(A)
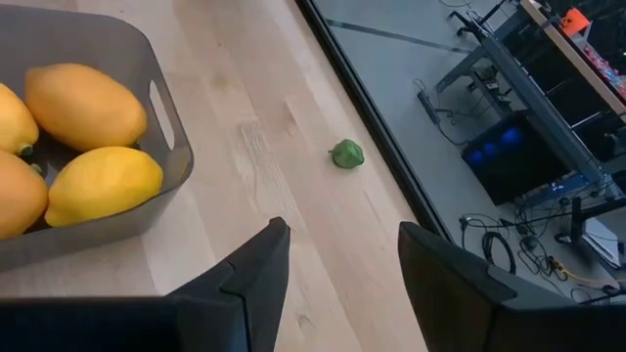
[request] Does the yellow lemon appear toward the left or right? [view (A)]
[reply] Left.
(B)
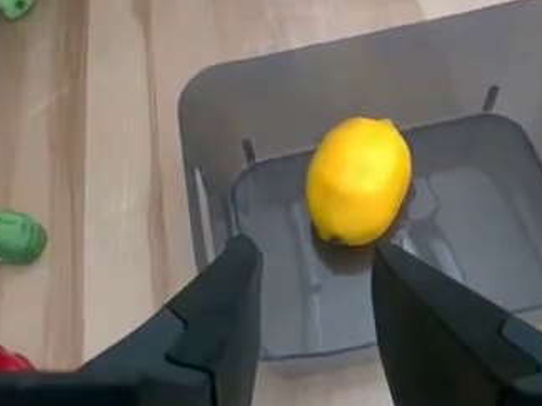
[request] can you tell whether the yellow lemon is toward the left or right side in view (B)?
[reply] Right.
